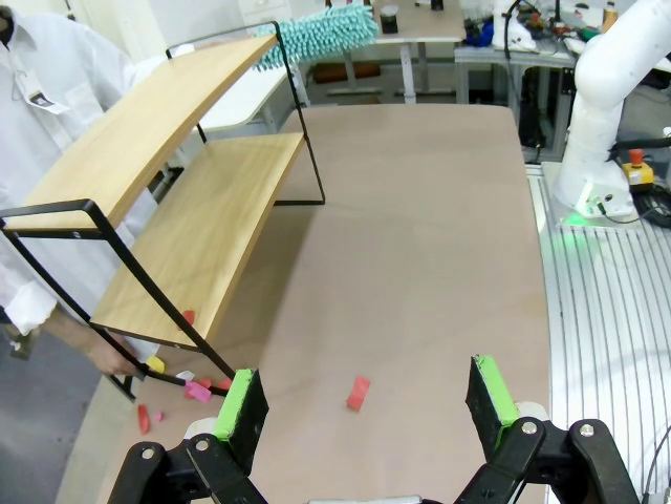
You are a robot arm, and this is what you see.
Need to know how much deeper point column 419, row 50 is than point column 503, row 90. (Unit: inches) 14.1 inches
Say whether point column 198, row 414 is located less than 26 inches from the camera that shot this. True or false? True
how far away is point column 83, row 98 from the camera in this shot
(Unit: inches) 20.7 inches
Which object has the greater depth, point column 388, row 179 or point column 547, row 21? Point column 547, row 21
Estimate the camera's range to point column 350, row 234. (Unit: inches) 26.3 inches
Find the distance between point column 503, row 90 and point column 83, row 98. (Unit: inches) 99.7 inches
